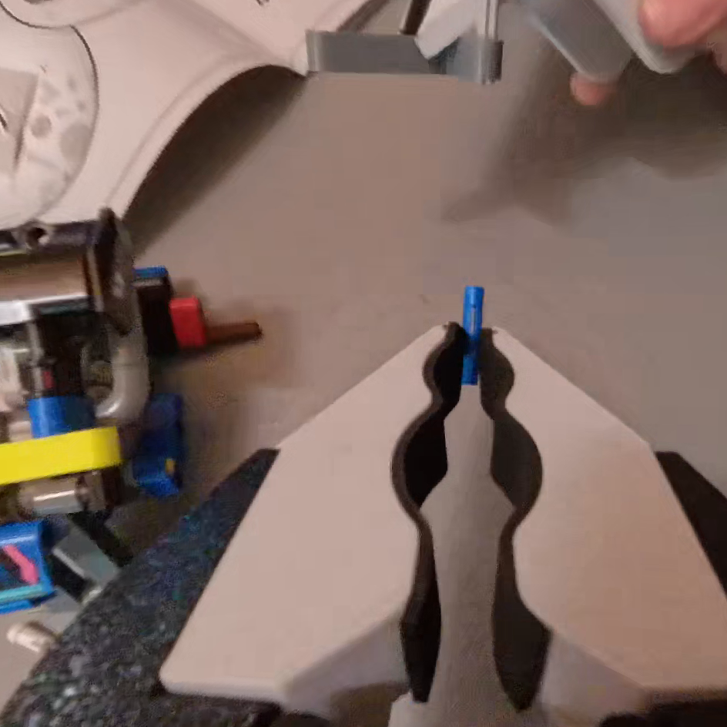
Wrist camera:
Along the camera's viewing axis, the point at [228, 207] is 8.9 inches out.
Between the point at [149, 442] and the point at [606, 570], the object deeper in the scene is the point at [149, 442].
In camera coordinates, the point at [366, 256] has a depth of 8.3 inches.
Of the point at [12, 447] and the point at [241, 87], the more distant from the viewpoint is the point at [241, 87].
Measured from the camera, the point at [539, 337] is 7.6 inches away.
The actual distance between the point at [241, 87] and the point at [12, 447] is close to 6.3 inches.
